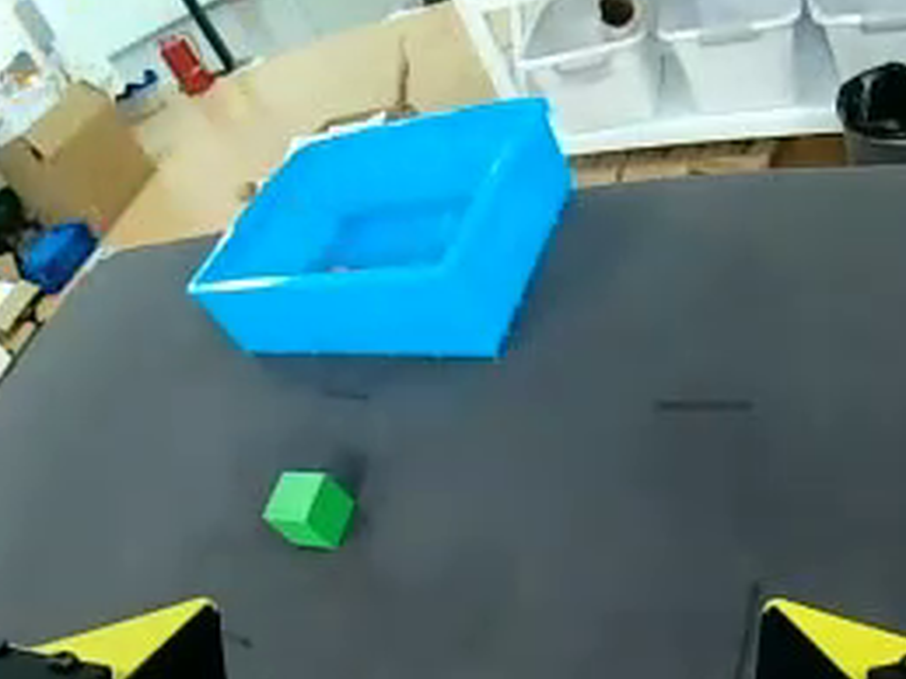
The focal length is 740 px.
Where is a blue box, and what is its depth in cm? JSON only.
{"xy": [393, 274], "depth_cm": 38.5}
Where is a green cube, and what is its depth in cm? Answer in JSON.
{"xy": [309, 509], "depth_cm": 35.2}
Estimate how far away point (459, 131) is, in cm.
49.5
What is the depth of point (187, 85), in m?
3.73
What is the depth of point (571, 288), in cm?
43.3
